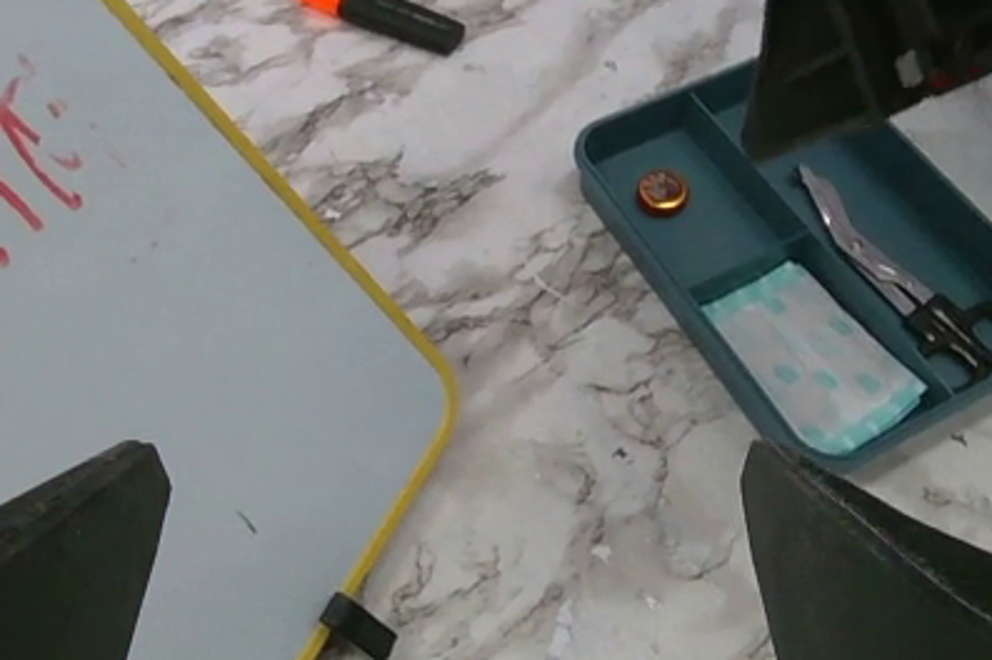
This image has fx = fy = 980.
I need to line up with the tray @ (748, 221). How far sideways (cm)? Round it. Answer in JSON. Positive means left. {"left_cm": -14}
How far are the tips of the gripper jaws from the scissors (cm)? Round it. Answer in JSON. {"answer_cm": 38}
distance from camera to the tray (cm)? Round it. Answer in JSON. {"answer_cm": 50}
